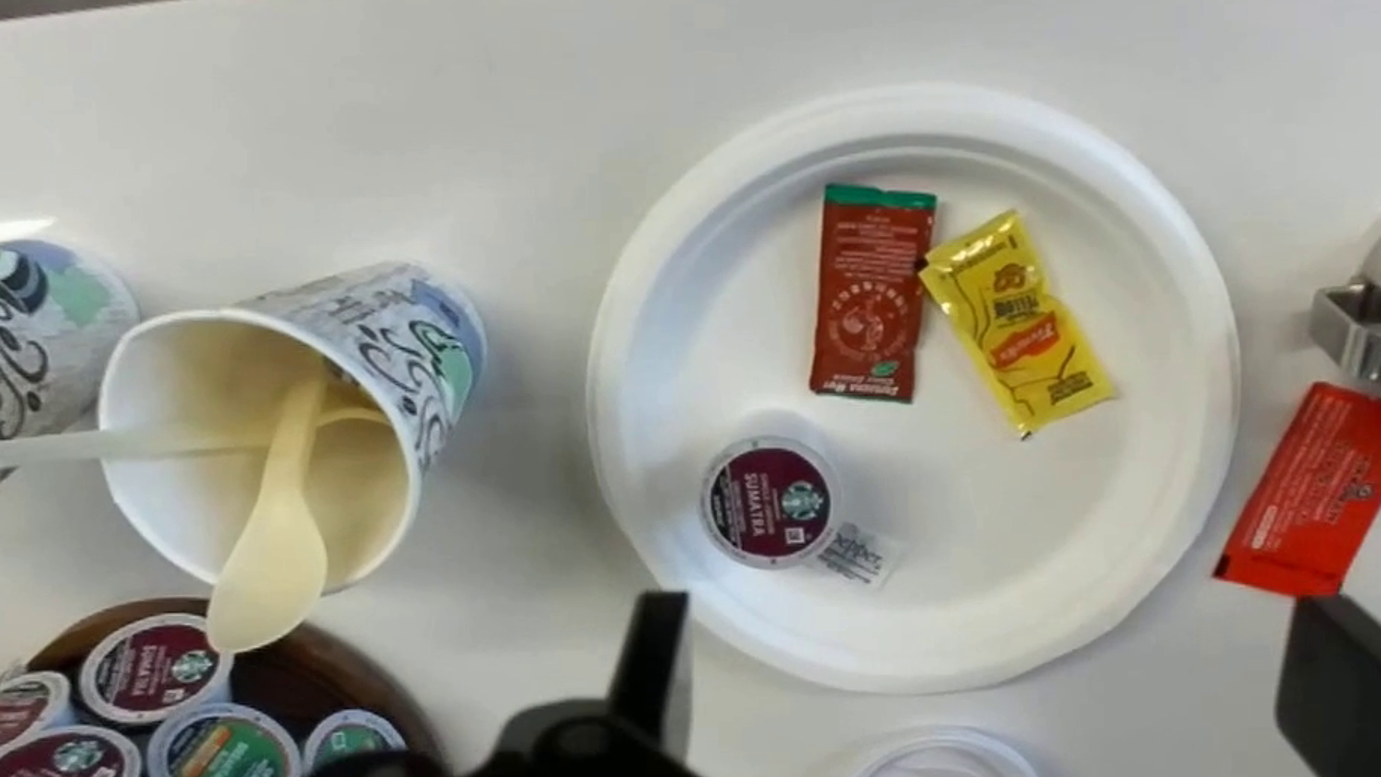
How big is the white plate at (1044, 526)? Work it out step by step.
Real size ≈ 22.2 cm
Edges: (589, 388), (1237, 388)
Size in the image = 1237 - 589 = 648 px
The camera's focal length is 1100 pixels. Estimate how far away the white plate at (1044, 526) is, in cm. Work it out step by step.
Distance from the camera = focal length × real size / size in the image = 1100 × 22.2 / 648 = 37.7 cm
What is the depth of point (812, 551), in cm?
37.7
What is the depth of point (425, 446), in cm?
31.2
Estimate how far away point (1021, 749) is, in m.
0.47
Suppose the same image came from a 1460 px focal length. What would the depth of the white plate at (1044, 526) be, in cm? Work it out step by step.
Distance from the camera = focal length × real size / size in the image = 1460 × 22.2 / 648 = 50.0 cm
